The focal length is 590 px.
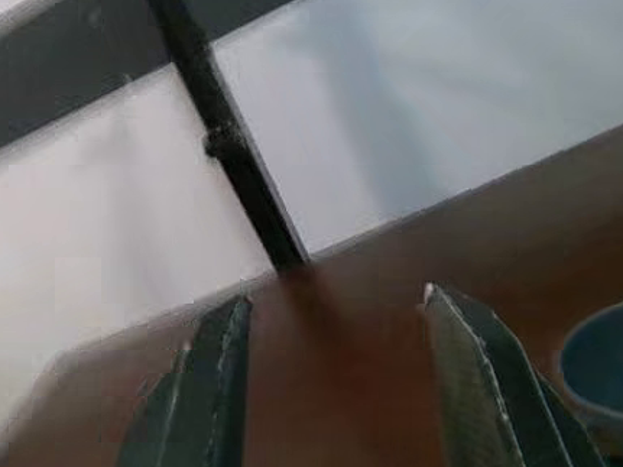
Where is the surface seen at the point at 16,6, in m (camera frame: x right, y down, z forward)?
(-0.375, -0.288, 0.731)

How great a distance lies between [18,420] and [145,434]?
0.791 meters

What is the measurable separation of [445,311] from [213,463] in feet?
0.160

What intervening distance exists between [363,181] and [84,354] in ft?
1.559

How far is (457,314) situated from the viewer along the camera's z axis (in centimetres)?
9.6

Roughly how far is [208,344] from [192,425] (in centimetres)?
1.6

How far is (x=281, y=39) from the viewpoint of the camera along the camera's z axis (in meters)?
0.749

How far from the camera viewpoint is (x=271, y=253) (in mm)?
810

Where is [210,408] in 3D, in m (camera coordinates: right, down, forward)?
(-0.013, 0.023, 0.077)

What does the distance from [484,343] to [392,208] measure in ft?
2.353

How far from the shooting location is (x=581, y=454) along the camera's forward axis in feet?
0.235

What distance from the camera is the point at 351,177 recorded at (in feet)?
2.621

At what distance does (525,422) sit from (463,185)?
729 mm

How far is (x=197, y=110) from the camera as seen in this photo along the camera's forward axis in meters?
0.758

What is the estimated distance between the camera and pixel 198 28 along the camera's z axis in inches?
28.58

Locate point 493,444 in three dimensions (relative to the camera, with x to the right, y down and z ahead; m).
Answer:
(0.023, 0.027, 0.076)

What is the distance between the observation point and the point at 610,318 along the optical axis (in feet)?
1.001

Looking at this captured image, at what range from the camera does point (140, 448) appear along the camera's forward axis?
0.240ft
